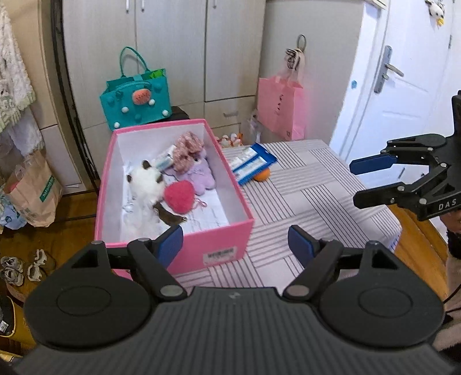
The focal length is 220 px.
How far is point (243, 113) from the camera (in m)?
1.37
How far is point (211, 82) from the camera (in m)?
1.12
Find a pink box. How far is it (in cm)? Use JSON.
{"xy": [219, 231], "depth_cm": 25.6}
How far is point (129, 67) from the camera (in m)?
0.85
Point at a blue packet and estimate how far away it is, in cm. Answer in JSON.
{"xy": [252, 164], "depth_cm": 46.5}
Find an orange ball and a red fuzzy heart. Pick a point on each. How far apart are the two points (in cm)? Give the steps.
Orange ball: pixel (262, 174), depth ≈ 47.6 cm
Red fuzzy heart: pixel (179, 196), depth ≈ 38.9 cm
Gap across the image ≈ 16.9 cm
Depth gap = 47.6 - 38.9 = 8.7 cm
Straight-line distance = √(gap across the image² + depth gap²) = √(16.9² + 8.7²) = 19.0 cm
